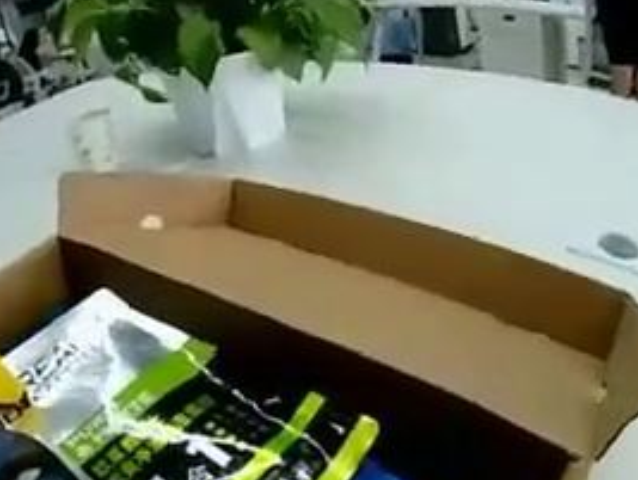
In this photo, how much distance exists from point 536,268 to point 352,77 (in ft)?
2.56

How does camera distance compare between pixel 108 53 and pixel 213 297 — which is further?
pixel 108 53

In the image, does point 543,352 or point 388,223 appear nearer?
point 543,352

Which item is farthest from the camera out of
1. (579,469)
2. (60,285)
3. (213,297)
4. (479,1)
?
(479,1)

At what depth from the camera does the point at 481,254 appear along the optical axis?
29.0 centimetres

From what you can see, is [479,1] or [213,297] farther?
[479,1]

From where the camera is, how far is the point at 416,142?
0.61 metres

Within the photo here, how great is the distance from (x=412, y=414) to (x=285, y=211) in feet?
0.76

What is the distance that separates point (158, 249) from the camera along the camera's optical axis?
0.28 metres

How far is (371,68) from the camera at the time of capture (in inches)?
41.62

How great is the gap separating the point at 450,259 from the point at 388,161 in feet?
0.91

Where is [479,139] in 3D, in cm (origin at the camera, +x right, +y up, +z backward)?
(20.3, 12.7, -60.4)

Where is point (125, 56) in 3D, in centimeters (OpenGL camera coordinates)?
(-21.5, 22.7, -54.4)

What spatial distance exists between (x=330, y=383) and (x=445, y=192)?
341 mm

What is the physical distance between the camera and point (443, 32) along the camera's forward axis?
4.26 m

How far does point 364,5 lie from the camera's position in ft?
1.89

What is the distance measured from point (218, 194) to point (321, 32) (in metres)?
0.28

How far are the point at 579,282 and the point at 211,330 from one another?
20.0 centimetres

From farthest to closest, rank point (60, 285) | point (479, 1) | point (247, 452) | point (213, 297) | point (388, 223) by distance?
point (479, 1) > point (388, 223) > point (60, 285) > point (213, 297) > point (247, 452)

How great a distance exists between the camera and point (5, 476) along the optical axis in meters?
0.14

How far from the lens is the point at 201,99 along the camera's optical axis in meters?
0.58

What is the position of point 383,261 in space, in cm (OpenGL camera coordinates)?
(4.2, -1.3, -32.6)

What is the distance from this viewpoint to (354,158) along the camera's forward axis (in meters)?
0.58
